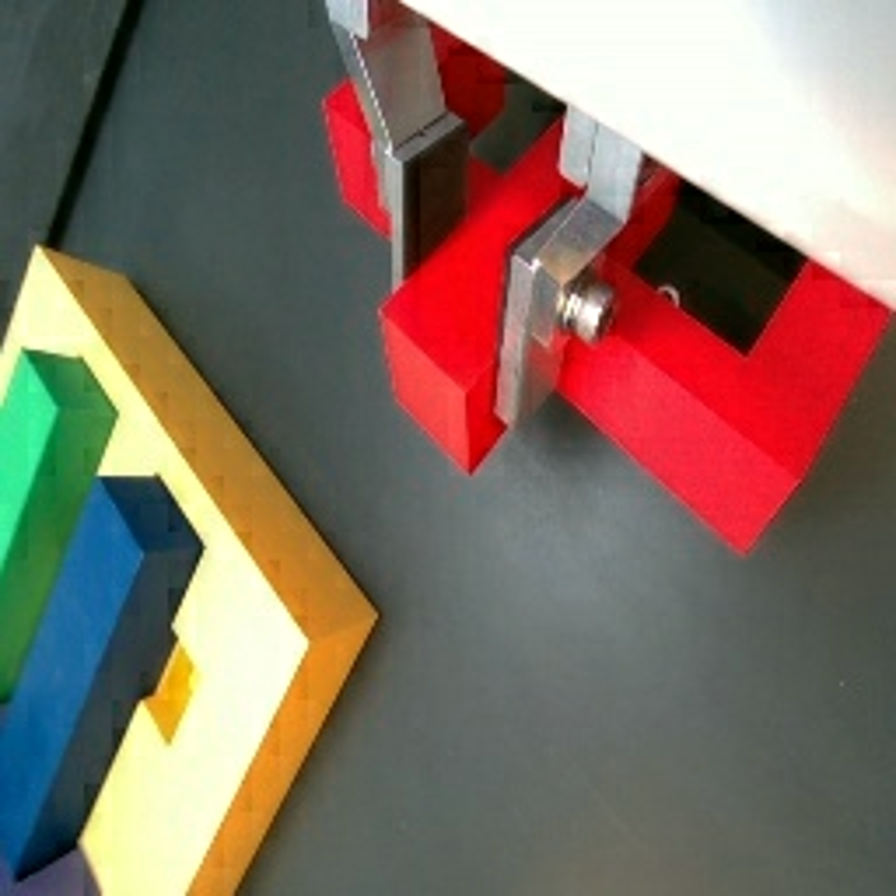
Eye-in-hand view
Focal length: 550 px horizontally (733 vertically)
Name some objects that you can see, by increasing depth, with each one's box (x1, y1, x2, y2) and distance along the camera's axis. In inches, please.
yellow puzzle board: [0, 248, 374, 896]; 8.4 in
blue block: [0, 480, 200, 878]; 8.4 in
green block: [0, 354, 116, 704]; 9.3 in

